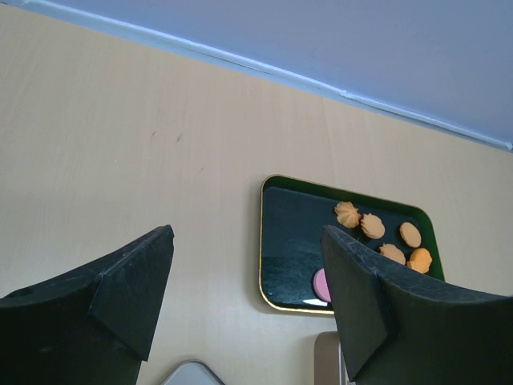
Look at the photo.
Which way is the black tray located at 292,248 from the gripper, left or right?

Right

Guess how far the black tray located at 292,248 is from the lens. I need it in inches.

16.8 inches

